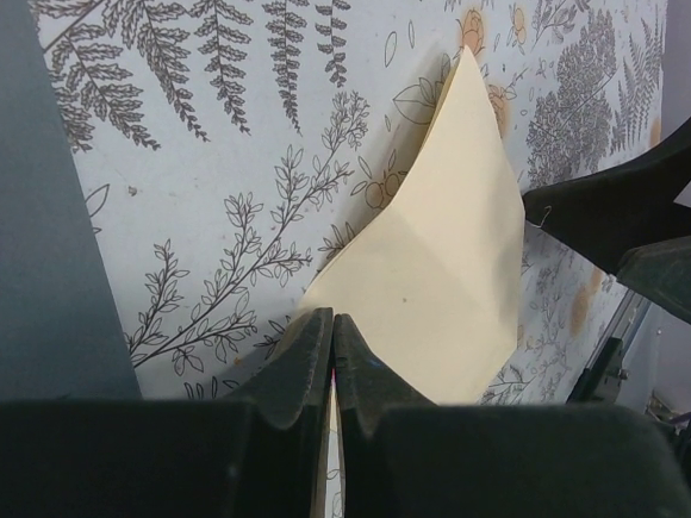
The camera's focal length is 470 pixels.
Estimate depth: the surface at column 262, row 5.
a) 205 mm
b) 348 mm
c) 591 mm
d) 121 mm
d
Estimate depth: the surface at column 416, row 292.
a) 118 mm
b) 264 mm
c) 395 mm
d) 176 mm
d
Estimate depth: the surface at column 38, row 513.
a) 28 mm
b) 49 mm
a
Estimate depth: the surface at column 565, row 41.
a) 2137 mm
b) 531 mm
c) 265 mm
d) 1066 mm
c
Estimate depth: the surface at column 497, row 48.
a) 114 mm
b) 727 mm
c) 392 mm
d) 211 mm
d
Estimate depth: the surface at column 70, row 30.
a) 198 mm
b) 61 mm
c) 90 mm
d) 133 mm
c
